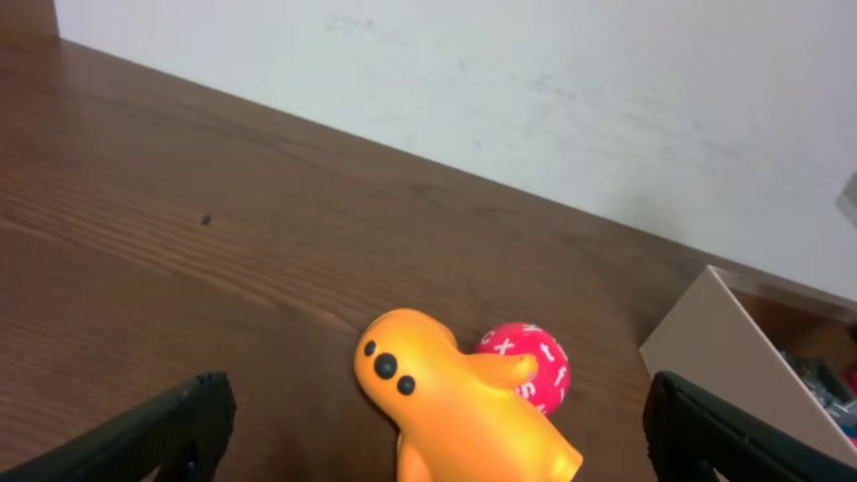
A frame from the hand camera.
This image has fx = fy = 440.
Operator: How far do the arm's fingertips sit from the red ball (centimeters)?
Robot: 19.1
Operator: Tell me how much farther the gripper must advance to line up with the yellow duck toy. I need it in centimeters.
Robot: 8.1
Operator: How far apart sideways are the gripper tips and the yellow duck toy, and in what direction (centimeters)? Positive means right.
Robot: +2.3
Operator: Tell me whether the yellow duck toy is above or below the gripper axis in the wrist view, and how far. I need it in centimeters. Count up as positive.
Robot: -11.0
